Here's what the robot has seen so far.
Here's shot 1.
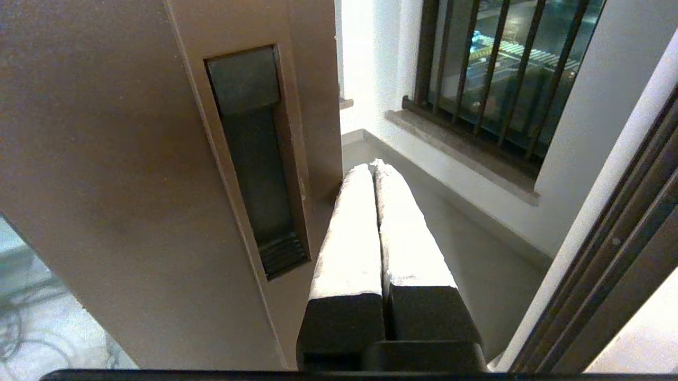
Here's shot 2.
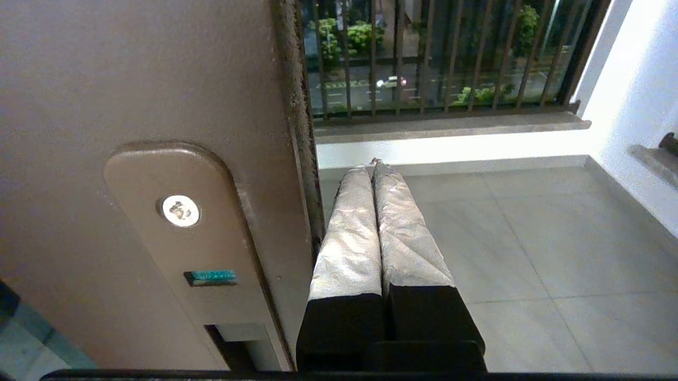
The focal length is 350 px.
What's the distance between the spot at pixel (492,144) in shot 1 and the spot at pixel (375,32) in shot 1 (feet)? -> I get 3 ft.
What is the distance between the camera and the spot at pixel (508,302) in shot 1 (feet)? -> The spot at pixel (508,302) in shot 1 sits about 4 ft away.
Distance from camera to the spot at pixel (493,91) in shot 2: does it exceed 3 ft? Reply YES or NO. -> YES
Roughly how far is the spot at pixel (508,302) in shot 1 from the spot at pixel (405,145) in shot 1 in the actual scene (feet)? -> It's about 3 ft.
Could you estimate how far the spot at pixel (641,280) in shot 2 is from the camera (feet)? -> Looks like 4 ft.
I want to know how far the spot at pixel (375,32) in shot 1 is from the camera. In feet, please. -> 6 ft, roughly.
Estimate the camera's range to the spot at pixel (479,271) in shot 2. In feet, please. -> 4 ft or so.
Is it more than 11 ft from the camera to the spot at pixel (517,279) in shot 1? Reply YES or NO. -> NO
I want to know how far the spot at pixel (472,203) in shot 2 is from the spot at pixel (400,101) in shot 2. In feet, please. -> That's roughly 2 ft.
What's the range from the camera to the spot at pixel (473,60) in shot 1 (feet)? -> 5 ft, roughly.
